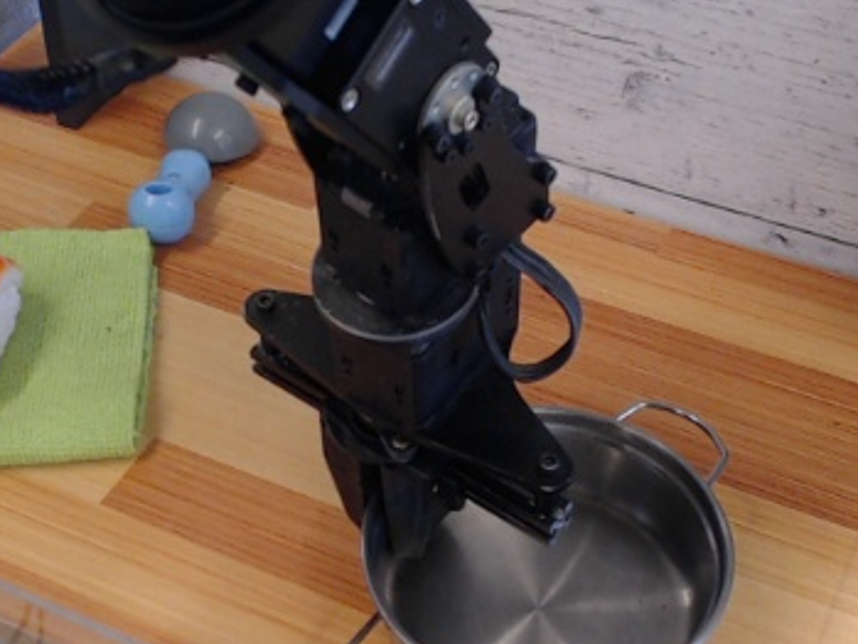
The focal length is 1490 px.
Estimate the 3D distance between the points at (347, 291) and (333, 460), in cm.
7.8
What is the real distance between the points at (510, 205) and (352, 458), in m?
0.106
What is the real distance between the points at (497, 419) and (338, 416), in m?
0.046
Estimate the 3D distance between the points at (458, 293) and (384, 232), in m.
0.034
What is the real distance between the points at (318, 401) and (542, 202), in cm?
9.5
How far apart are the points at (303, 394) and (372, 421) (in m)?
0.042
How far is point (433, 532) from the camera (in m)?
0.412
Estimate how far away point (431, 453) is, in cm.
39.4
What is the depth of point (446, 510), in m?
0.404
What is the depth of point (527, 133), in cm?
33.6
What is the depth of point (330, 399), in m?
0.405
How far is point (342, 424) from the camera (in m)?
0.401
